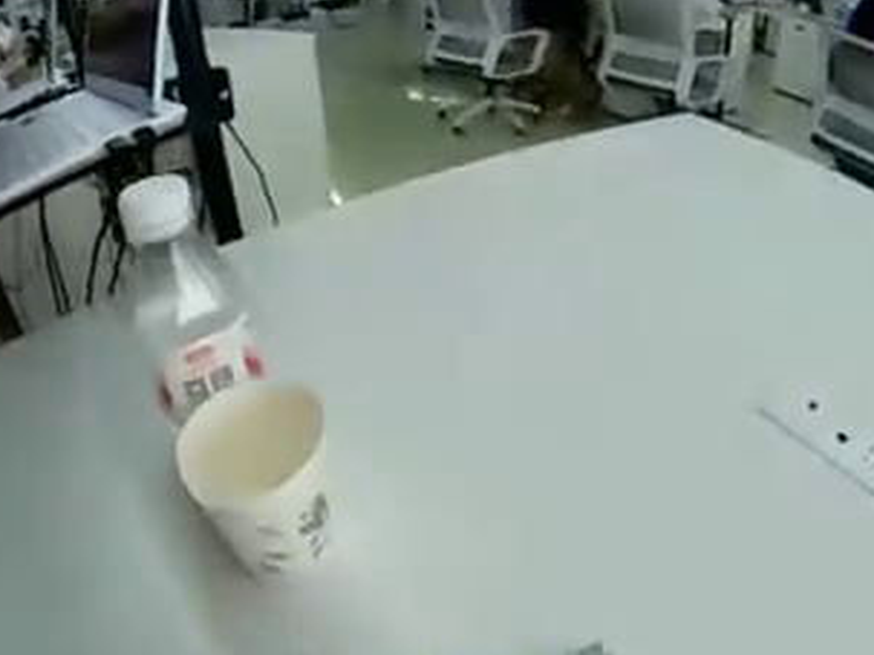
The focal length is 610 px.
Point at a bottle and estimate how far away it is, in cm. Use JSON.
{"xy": [194, 333], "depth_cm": 25.8}
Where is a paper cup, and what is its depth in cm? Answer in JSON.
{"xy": [246, 454], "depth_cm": 27.9}
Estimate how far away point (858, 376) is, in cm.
37.0
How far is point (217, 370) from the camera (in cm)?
27.3
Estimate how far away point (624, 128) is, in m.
0.787
